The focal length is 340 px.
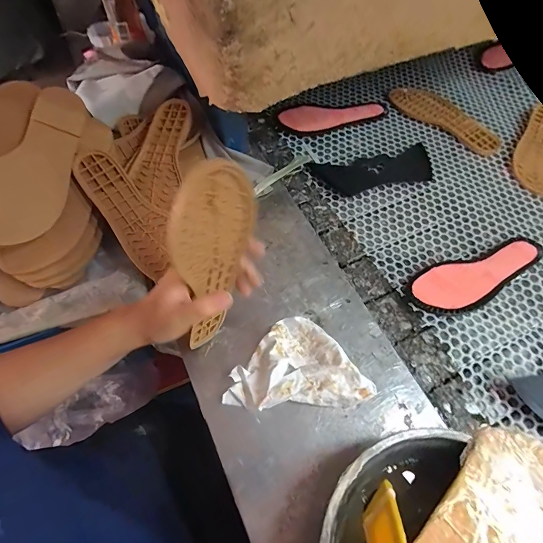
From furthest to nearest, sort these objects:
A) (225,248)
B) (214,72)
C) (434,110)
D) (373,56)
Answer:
(434,110) → (373,56) → (214,72) → (225,248)

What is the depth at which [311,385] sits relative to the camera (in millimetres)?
377

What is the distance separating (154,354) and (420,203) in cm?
64.5

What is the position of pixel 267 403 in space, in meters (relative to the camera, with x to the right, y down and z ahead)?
(-0.005, 0.146, 0.370)

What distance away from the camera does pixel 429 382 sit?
42.0cm

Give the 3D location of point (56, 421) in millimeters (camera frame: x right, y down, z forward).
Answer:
(-400, 280, 625)

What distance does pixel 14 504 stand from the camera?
22.3cm

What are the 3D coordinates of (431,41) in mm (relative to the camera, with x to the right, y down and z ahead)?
(240, -344, 502)

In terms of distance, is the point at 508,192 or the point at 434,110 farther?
the point at 434,110

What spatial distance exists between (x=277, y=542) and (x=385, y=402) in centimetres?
17.6

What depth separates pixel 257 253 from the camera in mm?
352

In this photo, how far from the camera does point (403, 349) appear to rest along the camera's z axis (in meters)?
0.44

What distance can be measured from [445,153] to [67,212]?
2.068 ft

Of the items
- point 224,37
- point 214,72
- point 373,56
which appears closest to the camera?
point 224,37

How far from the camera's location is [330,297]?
1.455ft

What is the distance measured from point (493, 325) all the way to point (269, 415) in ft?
1.04

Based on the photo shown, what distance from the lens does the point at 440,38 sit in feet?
1.65

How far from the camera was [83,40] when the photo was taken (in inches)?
28.59

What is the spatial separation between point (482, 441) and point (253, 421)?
0.22 meters

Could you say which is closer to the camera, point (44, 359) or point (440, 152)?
point (44, 359)

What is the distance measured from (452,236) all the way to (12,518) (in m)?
0.59

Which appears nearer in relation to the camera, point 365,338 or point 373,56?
point 365,338

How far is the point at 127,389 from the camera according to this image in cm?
68.7
